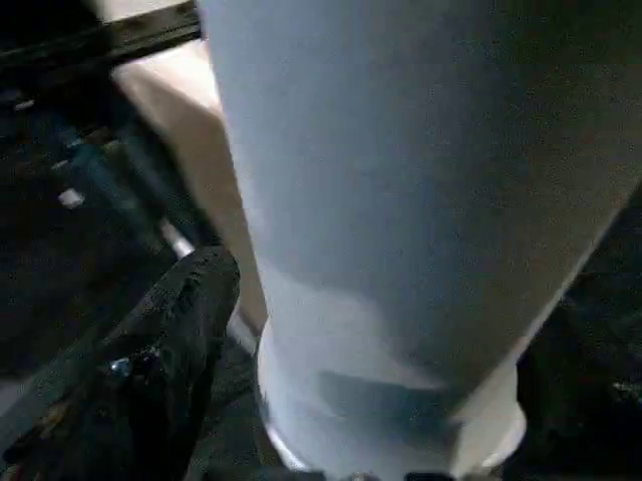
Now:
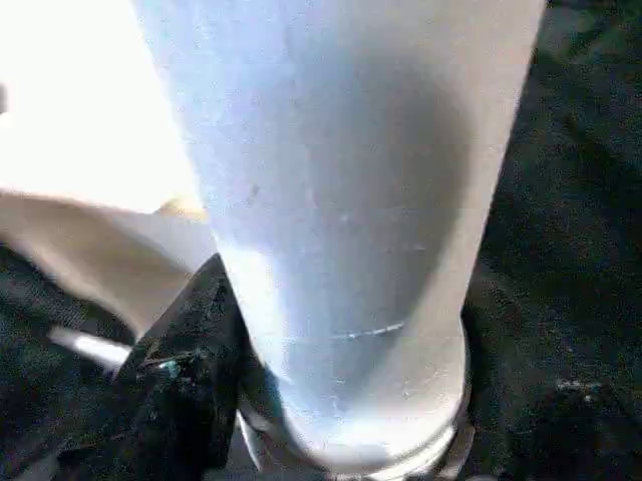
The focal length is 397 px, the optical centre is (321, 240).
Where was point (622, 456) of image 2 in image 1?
out of view
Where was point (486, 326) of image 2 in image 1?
on the gripper
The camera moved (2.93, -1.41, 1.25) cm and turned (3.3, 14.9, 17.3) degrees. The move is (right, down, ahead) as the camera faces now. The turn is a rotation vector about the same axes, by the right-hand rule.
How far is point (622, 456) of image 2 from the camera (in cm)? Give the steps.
Same point in image 1: out of view, so can't triangulate
Estimated depth ≈ 5.6 cm
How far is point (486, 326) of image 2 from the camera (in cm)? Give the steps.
Same point in image 1: it moves with the camera, so can't triangulate
Estimated depth ≈ 7.8 cm
